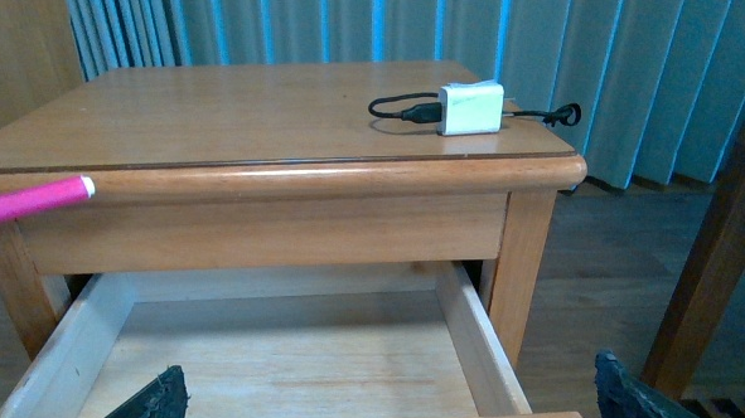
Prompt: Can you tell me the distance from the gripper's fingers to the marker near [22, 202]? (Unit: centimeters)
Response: 26.0 cm

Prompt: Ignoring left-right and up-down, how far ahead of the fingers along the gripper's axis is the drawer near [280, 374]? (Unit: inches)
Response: 10.7 in

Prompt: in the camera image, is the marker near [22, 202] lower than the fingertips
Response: no

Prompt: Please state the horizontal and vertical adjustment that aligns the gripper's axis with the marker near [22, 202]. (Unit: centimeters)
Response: 18.5 cm left, then 3.7 cm down

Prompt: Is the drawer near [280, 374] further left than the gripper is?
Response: yes

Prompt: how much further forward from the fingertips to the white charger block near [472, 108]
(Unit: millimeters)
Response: 337 mm

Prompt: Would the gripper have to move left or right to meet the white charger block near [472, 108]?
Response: right

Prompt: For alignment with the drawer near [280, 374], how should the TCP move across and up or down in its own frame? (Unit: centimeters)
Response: 6.5 cm left, then 24.4 cm down

